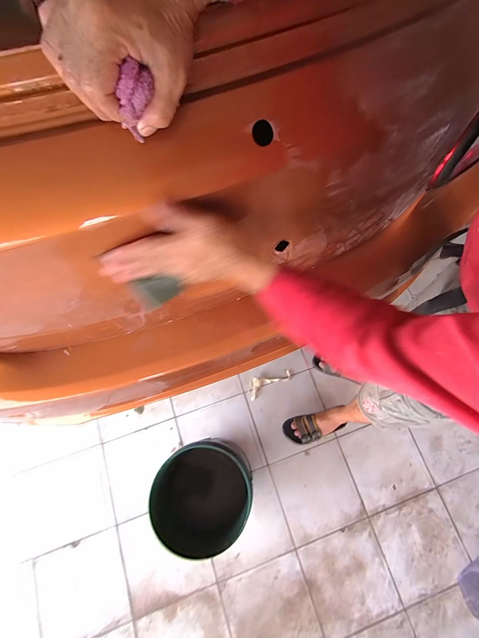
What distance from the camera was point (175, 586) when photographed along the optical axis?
3.339 ft

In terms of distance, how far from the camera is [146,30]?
0.241 m

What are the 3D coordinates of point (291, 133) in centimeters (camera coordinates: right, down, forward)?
(6.5, -22.3, 34.6)

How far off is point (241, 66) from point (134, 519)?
1343 millimetres

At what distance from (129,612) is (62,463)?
566 mm

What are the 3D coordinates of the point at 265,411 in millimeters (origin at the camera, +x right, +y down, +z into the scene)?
(119, 387, 1183)

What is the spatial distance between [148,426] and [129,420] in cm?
8.1

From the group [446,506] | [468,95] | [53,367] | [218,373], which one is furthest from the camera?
[446,506]

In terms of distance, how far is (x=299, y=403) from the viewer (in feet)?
3.917

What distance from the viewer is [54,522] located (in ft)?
3.655

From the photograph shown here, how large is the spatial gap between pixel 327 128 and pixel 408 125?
5.38 inches

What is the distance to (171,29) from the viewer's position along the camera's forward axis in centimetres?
24.8

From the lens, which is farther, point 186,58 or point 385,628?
point 385,628

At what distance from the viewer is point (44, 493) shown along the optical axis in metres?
1.146

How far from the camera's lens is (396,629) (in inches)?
36.75

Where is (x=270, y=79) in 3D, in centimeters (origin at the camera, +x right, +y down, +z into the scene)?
(3.7, -26.6, 32.2)

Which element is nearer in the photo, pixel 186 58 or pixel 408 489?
pixel 186 58

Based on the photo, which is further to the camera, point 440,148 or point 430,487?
point 430,487

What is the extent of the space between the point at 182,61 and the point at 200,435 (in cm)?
113.4

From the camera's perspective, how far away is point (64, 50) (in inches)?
9.89

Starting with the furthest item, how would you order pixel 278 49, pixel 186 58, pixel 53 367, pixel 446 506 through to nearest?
pixel 446 506 > pixel 53 367 > pixel 278 49 > pixel 186 58

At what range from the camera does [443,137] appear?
17.49 inches

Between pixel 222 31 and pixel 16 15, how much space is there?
20.8 cm
